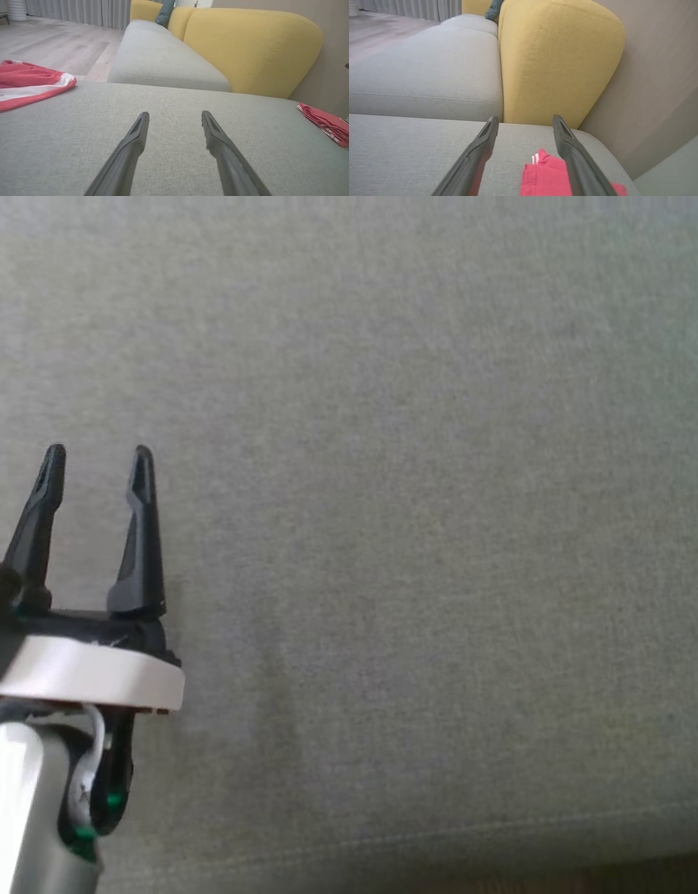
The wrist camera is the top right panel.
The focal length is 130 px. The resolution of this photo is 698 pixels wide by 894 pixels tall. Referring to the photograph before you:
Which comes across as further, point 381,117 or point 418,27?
point 418,27

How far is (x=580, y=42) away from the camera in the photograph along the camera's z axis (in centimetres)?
32.8

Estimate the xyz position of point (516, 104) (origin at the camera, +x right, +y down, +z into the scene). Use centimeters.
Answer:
(-2.7, -1.4, 44.9)

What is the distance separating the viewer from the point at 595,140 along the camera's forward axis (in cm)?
40.6

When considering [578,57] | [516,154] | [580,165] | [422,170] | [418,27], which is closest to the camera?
[580,165]

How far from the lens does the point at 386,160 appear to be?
210 mm

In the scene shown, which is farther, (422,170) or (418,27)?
(418,27)

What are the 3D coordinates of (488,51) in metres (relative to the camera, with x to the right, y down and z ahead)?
(-0.223, -0.362, 0.836)

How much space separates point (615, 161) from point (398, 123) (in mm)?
534

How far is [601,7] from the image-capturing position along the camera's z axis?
1.080 ft

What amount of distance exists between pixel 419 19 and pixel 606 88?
374.4 cm

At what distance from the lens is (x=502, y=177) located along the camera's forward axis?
9.22 inches

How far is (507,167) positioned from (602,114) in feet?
1.235

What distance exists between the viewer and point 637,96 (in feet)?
1.170

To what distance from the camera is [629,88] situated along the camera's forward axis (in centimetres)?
37.8

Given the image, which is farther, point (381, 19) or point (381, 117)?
point (381, 19)

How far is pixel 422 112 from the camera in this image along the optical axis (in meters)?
0.420

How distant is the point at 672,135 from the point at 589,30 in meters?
0.379

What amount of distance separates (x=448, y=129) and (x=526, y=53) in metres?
0.268

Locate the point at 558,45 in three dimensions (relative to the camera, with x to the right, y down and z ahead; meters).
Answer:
(0.085, -0.156, 0.327)

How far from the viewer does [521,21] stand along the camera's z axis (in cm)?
39.8

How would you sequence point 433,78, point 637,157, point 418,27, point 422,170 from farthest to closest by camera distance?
point 418,27
point 433,78
point 637,157
point 422,170

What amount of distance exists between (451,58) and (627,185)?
760 millimetres
